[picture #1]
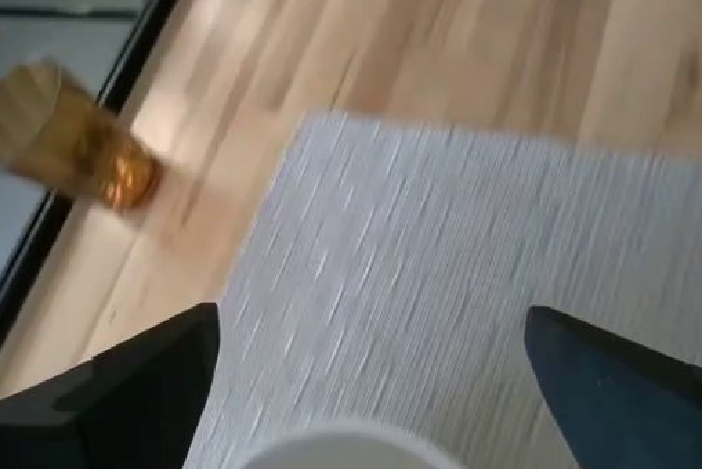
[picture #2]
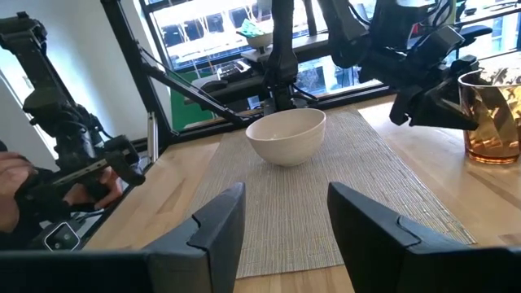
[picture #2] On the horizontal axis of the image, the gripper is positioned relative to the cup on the left.
